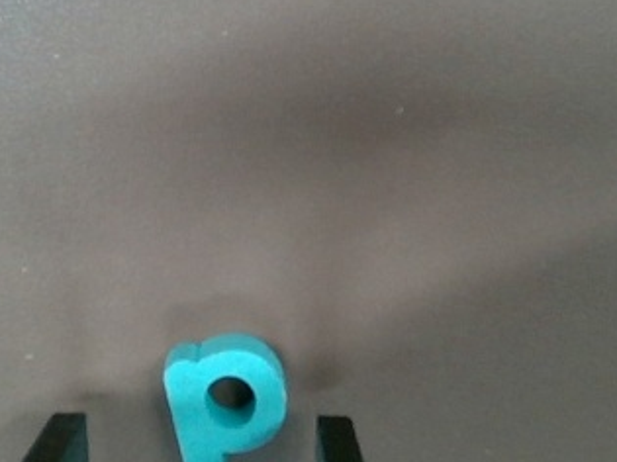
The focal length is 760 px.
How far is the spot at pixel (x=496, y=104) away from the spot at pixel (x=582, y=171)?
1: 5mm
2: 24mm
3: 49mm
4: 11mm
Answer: 2: 24mm
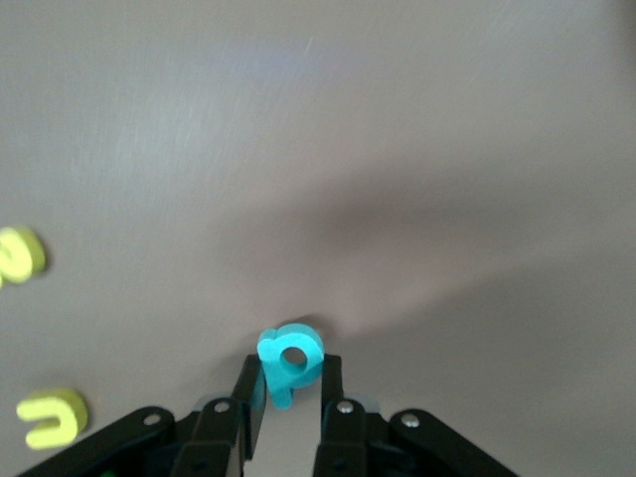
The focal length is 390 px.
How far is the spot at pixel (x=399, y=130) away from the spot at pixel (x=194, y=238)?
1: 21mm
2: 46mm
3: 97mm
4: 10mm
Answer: 3: 97mm
